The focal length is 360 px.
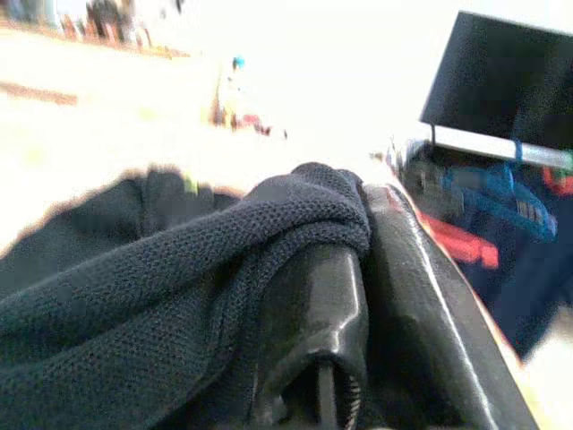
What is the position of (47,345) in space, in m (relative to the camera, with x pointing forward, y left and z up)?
(0.057, 0.038, -0.021)

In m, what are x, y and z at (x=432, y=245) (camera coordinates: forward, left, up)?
(0.067, -0.027, -0.006)

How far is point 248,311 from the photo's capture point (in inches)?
2.47

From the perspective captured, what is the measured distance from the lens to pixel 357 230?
0.215 feet

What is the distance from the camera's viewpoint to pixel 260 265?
0.063 m

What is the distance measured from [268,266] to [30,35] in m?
1.142

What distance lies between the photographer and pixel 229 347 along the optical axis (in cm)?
6.4

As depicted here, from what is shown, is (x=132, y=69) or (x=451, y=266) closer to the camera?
(x=451, y=266)

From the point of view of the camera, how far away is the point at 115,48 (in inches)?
35.68

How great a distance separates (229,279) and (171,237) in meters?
0.012

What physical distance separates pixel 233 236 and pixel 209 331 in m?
0.017

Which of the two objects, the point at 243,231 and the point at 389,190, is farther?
the point at 389,190

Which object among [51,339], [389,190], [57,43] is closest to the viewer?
[51,339]

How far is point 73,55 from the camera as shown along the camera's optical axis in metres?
0.916

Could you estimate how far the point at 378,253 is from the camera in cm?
6.5

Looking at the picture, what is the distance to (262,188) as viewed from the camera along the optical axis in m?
0.071

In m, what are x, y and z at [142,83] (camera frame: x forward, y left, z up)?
(0.933, 0.371, 0.326)

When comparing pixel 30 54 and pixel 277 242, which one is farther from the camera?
pixel 30 54

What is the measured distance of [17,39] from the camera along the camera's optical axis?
90.7cm

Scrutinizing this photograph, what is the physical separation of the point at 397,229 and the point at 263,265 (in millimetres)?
26

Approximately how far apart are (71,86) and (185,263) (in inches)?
43.05

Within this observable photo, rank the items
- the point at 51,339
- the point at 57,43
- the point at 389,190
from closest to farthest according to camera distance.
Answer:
the point at 51,339 → the point at 389,190 → the point at 57,43
